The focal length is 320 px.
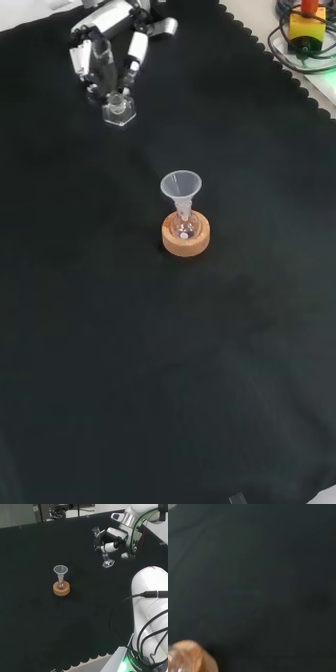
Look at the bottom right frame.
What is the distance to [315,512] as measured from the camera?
449 mm

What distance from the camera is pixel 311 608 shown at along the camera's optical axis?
12.59 inches

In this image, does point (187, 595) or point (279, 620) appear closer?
point (279, 620)

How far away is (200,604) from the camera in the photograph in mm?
433

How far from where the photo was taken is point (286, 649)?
29.8 cm

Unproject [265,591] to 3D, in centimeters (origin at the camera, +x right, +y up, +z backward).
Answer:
(1.6, -0.4, -37.8)

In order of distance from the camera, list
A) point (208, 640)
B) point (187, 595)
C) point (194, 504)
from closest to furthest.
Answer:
1. point (208, 640)
2. point (187, 595)
3. point (194, 504)

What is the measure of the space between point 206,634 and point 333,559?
0.554 ft

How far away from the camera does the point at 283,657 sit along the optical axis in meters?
0.292

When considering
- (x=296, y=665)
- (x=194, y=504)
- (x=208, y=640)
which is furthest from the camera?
(x=194, y=504)

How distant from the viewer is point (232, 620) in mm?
370

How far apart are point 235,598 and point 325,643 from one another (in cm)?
15.1

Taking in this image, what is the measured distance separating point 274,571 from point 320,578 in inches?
2.69

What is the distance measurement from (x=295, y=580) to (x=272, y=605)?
0.134ft

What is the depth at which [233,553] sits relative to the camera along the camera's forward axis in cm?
49.0

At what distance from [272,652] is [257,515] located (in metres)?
0.298

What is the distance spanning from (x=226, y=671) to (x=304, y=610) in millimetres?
99

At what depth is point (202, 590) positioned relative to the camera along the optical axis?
457mm

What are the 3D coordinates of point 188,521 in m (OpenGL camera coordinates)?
(-0.144, 0.150, -0.711)

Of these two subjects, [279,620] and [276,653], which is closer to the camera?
[276,653]

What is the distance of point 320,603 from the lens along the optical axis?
1.046ft

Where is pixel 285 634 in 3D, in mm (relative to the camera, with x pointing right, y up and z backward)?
(33, -46, -312)

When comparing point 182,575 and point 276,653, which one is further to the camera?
point 182,575
